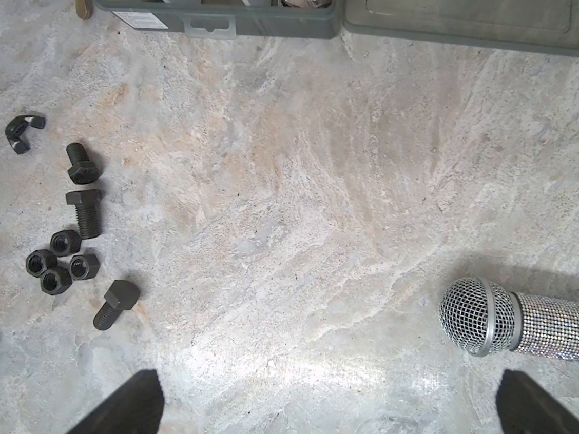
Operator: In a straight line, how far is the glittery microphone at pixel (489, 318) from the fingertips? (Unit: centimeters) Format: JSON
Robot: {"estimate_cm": 17.3}
